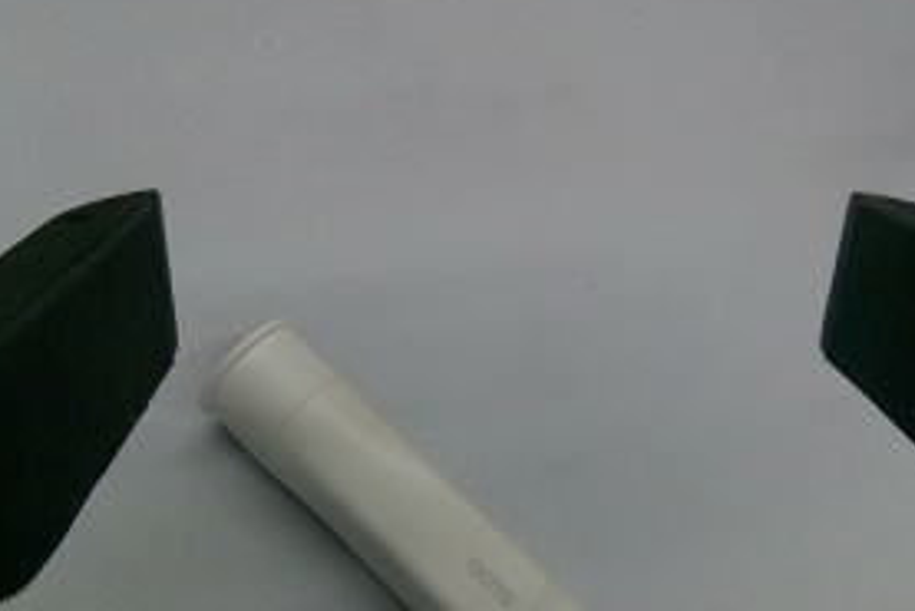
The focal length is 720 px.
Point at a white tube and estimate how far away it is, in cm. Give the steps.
Pixel: (381, 477)
Endpoints: (344, 542), (424, 459)
Size in pixels = √((424 − 344)² + (542 − 459)²) = 115 px
Real size ≈ 2.4 cm
Distance from the camera = focal length × real size / size in pixels = 720 × 2.4 / 115 = 15.0 cm
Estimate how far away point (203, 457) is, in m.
0.161
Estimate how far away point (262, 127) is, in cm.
22.2
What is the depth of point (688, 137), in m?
0.256
